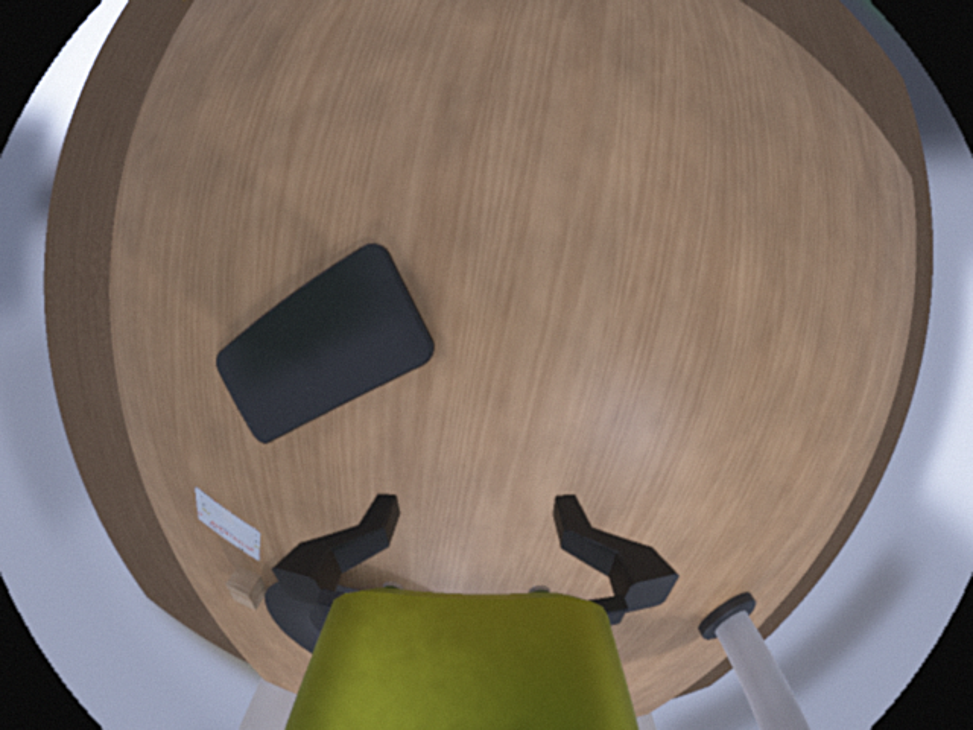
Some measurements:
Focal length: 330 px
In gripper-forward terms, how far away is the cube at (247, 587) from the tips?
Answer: Something like 52 millimetres.
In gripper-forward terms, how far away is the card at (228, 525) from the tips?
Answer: Something like 76 millimetres.
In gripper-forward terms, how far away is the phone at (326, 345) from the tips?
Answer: Something like 73 millimetres.
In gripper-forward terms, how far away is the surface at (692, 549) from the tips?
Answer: Something like 79 millimetres.
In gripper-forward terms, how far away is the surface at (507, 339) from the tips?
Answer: Something like 82 millimetres.
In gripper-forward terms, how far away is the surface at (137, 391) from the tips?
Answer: Something like 80 millimetres.
